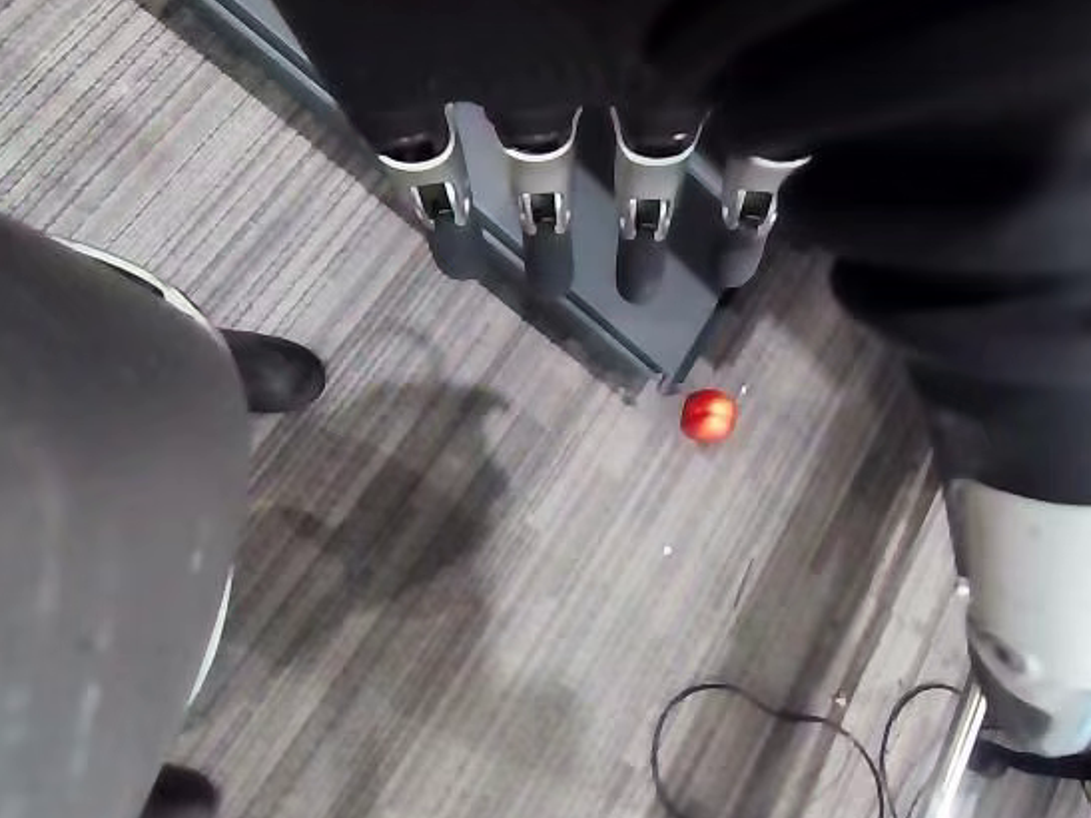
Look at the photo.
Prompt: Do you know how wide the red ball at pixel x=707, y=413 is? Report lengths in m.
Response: 0.066 meters

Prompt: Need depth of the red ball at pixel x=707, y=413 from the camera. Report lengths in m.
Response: 0.710 meters

